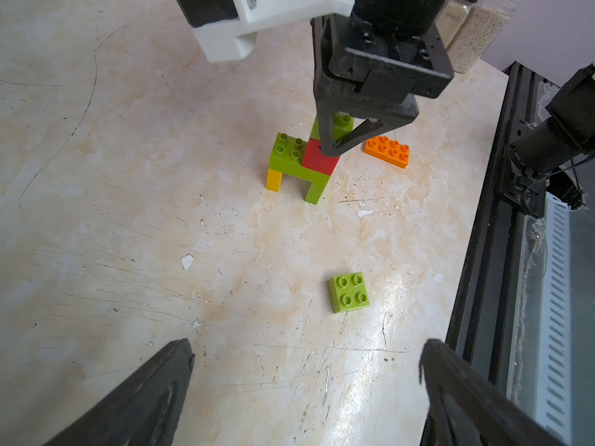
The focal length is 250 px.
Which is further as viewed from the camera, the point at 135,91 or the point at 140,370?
the point at 135,91

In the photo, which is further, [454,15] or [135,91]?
[454,15]

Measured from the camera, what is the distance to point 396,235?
301mm

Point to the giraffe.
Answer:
[289,166]

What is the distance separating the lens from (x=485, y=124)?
430 mm

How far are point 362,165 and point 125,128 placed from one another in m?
0.294

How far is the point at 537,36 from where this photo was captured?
509 millimetres

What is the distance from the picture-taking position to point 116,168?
268 mm

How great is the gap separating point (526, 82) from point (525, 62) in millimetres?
74

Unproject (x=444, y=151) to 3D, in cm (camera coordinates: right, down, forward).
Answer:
(23.0, -10.4, 38.0)

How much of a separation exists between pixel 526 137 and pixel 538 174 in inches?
2.21

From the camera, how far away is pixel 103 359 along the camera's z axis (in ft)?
0.667

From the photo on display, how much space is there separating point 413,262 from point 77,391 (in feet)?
1.065

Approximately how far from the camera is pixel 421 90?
0.426ft

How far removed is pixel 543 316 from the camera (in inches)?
11.40

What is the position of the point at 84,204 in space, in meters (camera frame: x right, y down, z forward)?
(-0.209, -0.017, 0.247)

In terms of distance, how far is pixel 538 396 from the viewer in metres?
0.252
